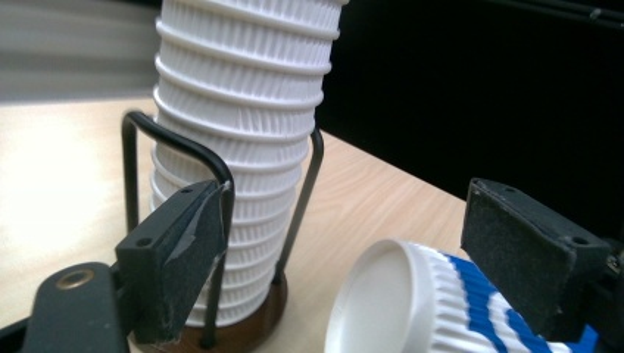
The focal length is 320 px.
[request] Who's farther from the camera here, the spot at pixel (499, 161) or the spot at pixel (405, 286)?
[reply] the spot at pixel (499, 161)
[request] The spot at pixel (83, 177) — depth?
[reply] 11.5 inches
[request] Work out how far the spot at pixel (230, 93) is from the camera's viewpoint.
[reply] 4.8 inches
